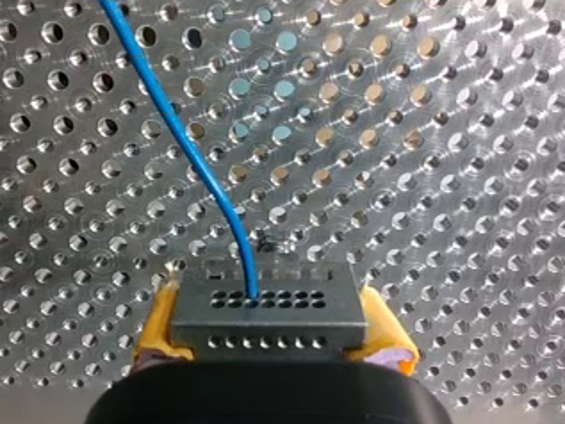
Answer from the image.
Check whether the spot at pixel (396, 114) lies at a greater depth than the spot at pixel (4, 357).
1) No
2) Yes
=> 1
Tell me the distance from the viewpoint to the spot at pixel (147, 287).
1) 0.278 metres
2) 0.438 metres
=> 1
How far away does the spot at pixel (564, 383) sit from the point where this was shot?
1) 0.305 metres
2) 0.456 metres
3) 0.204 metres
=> 1
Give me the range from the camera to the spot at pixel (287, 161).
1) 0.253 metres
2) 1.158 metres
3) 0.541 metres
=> 1
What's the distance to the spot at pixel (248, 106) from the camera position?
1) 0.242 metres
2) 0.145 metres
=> 1
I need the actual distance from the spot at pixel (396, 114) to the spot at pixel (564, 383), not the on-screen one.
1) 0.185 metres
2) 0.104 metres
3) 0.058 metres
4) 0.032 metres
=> 1
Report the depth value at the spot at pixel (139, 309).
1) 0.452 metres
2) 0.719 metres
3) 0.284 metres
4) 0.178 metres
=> 3
